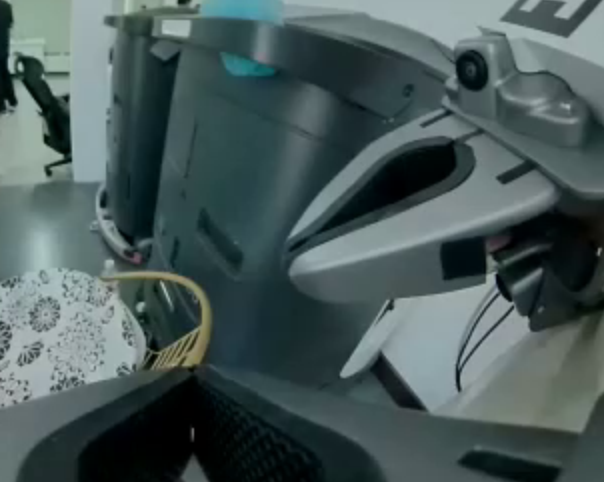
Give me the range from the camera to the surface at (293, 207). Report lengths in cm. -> approximately 37cm
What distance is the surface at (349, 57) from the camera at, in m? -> approximately 0.27m
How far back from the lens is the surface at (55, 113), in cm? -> approximately 142cm
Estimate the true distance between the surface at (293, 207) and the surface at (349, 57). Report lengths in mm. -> approximately 178mm
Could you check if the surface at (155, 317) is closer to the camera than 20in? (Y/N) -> N
